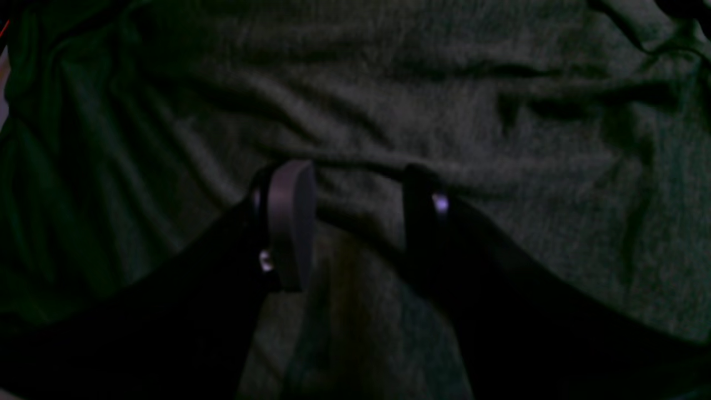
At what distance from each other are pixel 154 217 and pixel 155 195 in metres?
0.015

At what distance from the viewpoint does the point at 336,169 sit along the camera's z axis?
173 mm

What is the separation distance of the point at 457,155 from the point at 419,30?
7.3 centimetres

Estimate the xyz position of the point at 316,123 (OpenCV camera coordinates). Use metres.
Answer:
(-0.023, -0.046, 0.180)

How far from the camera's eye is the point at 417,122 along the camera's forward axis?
16.7 centimetres

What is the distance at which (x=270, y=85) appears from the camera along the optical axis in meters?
0.190

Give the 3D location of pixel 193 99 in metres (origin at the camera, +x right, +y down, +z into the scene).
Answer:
(-0.113, -0.070, 0.210)

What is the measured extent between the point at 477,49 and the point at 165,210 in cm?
21.2

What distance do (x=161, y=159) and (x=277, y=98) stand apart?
93 mm

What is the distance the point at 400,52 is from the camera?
0.171 m

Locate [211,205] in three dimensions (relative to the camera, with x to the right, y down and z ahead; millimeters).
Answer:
(-92, 3, 192)

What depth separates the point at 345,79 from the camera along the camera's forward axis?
0.181m

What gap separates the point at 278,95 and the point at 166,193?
0.099 m

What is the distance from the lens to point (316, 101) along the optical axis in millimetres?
184

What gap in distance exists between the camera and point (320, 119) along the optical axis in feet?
0.593

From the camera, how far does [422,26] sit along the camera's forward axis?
16.6cm

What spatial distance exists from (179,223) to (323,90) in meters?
0.124

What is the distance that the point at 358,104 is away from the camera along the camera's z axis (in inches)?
6.92
